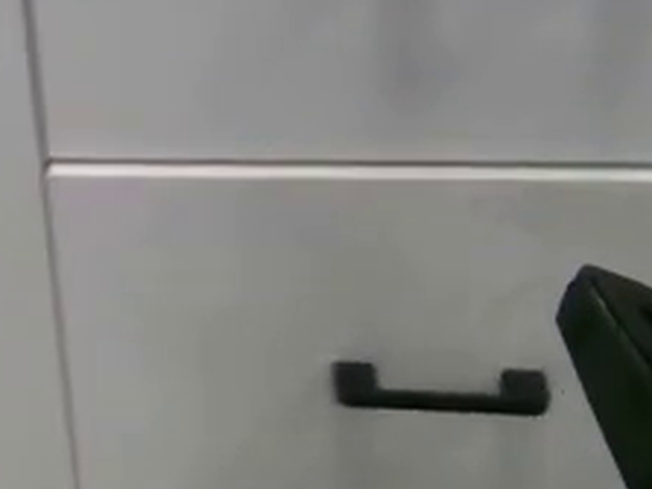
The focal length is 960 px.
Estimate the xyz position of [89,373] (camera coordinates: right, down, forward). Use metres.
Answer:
(-0.119, 0.064, 0.467)

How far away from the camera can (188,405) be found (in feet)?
1.584

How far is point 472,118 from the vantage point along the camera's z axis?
0.430 m

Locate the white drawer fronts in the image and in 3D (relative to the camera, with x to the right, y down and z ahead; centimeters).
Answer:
[469,264], at (6.3, 1.1, 45.8)

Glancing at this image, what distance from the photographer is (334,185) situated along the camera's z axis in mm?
431

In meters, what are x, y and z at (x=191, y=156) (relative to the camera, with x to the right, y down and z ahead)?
(-0.060, -0.038, 0.424)

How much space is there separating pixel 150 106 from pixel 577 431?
0.901 feet

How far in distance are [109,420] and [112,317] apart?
0.064 meters

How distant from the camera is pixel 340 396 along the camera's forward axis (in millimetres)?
469

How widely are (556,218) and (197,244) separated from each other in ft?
0.519

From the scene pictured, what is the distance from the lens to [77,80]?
15.82 inches

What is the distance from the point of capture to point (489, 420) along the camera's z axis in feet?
1.656

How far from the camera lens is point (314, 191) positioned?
0.431 m

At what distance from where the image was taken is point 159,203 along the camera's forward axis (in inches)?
16.74

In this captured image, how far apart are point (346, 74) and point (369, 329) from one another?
0.124 metres
